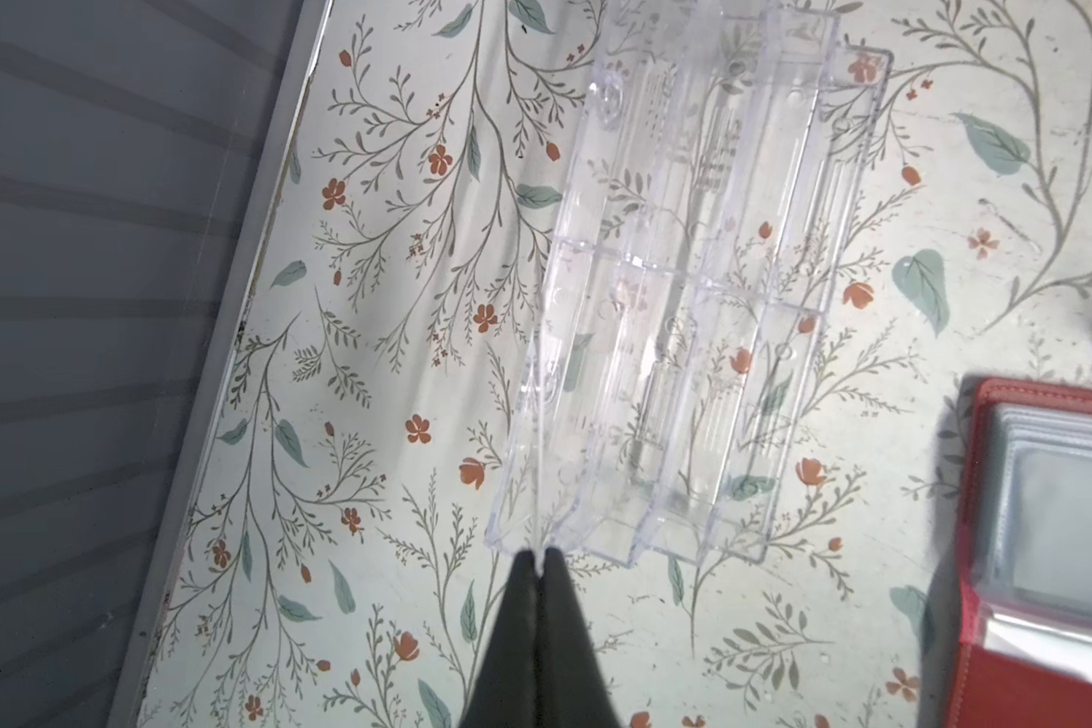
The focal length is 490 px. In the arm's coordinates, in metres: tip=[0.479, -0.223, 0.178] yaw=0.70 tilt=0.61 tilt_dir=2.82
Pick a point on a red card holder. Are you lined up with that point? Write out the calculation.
Red card holder: at (1007, 696)
Where the gripper would land if it went straight down: (648, 414)
Error right in the image ≈ 0.137 m
Error up in the image ≈ -0.092 m
Image right, in the arm's axes = (cos(yaw), sin(yaw)) = (cos(0.70), sin(0.70)) = (0.765, 0.644)
Image up, in the arm's axes = (-sin(yaw), cos(yaw)) = (-0.644, 0.765)
Move = error right × image right + error up × image up = 0.137 × (0.765, 0.644) + (-0.092) × (-0.644, 0.765) = (0.164, 0.018) m
Goal = tip + move = (0.479, -0.223) + (0.164, 0.018) = (0.643, -0.205) m
Distance to move = √(0.164² + 0.018²) = 0.165 m
Lined up (within 0.02 m)? 0.165 ≥ 0.02, so no
